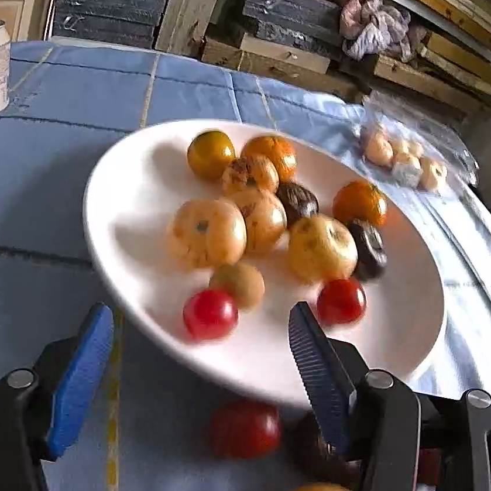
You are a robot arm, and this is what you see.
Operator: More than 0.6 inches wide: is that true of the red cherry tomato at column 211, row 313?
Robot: yes
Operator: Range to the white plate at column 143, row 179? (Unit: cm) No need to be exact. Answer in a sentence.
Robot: The z-distance from the camera to the white plate at column 143, row 179 is 26 centimeters.
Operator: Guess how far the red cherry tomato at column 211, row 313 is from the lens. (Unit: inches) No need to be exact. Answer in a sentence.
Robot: The red cherry tomato at column 211, row 313 has a depth from the camera of 6 inches.
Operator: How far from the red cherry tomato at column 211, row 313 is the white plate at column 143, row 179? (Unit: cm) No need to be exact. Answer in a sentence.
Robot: The distance of the white plate at column 143, row 179 from the red cherry tomato at column 211, row 313 is about 13 centimeters.
